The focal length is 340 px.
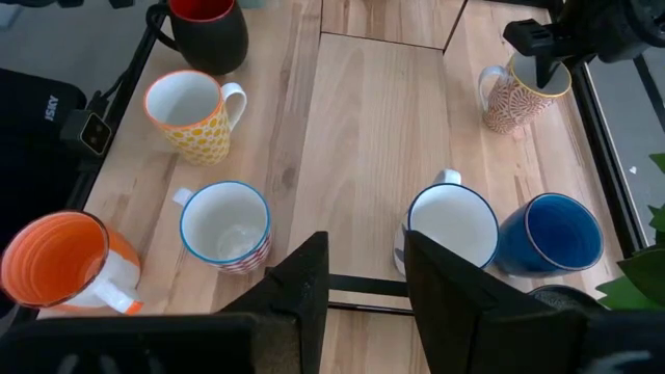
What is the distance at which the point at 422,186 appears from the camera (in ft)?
1.431

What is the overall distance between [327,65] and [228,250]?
0.303 m

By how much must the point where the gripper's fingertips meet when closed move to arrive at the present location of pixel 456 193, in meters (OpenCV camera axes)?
(0.102, -0.013, 0.208)

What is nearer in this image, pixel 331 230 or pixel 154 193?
pixel 331 230

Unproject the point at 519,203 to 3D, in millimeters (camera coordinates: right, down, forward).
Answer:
(264, 22, 487)

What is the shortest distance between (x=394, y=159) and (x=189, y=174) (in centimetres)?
27.8

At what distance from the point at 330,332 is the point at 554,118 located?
1.643 feet

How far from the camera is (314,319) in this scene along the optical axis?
0.072 metres

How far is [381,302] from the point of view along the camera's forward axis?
37.0cm

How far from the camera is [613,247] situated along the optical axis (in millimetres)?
470

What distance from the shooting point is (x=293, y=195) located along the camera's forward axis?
46.1cm

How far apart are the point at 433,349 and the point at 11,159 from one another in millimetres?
928

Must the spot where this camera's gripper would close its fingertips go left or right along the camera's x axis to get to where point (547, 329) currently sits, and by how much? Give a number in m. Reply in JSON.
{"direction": "right", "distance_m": 0.017}

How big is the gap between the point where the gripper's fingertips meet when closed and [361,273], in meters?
0.282

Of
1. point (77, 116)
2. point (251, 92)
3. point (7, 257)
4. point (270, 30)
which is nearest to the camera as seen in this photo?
point (7, 257)

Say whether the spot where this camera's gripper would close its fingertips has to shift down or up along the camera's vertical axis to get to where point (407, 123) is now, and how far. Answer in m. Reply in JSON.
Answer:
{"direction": "up", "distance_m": 0.110}

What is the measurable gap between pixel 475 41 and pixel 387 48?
0.682ft

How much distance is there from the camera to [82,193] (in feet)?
1.420

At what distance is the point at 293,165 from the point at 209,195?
6.16 inches

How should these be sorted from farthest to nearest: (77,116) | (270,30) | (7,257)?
(270,30)
(77,116)
(7,257)

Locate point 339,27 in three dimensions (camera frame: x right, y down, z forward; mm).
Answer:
(4, -293, 613)

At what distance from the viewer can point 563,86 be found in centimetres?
44.6

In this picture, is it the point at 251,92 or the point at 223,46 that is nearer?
the point at 223,46

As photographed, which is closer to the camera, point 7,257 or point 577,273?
point 7,257

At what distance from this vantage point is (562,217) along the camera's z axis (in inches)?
15.50

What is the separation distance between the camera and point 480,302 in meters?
0.063

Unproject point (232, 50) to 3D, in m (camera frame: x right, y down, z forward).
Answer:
(-0.151, -0.200, 0.487)
